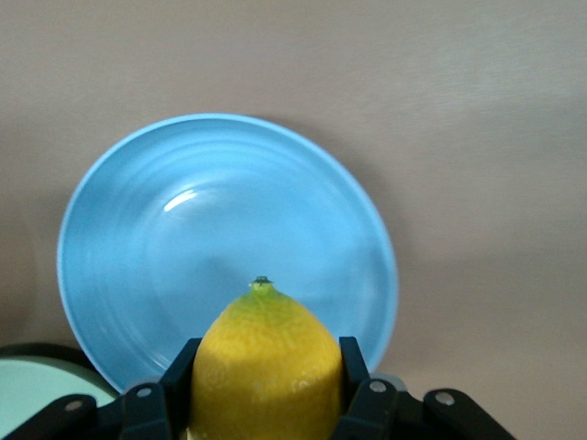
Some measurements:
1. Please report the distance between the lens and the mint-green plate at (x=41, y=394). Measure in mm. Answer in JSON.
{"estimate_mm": 252}
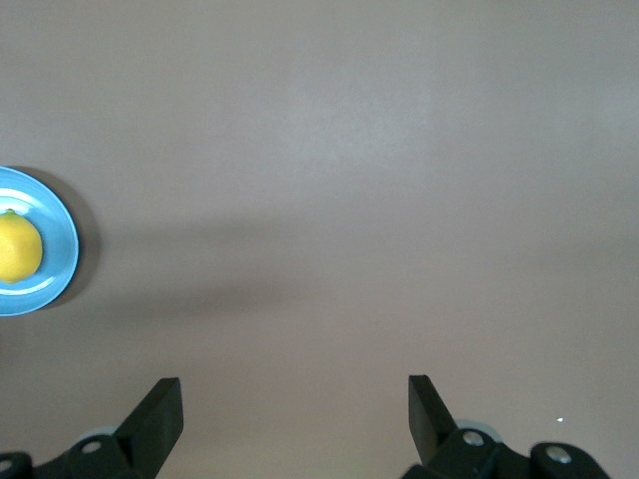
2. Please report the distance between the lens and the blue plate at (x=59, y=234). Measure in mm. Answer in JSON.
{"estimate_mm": 512}
